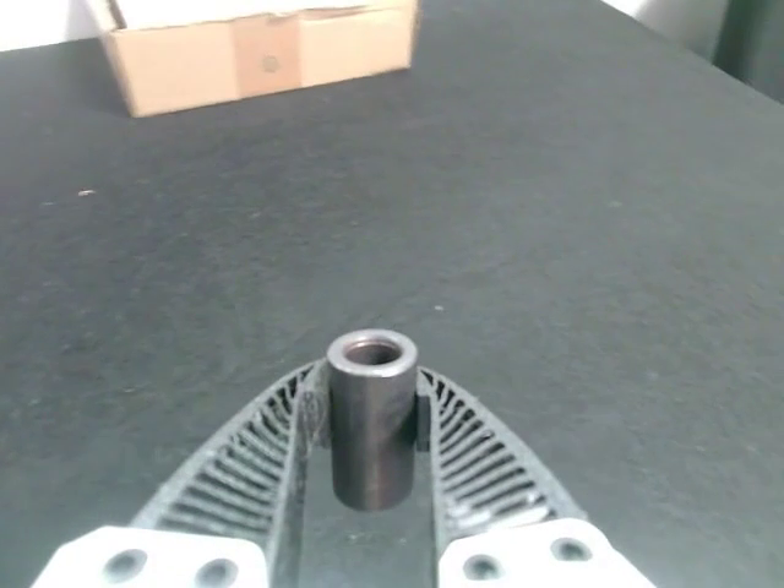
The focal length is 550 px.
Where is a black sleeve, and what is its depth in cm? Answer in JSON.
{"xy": [373, 415], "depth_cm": 11.7}
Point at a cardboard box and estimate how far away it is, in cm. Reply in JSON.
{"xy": [256, 50], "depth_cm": 33.0}
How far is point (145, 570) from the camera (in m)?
0.07
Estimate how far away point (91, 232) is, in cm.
27.1
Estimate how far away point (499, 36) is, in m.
0.44
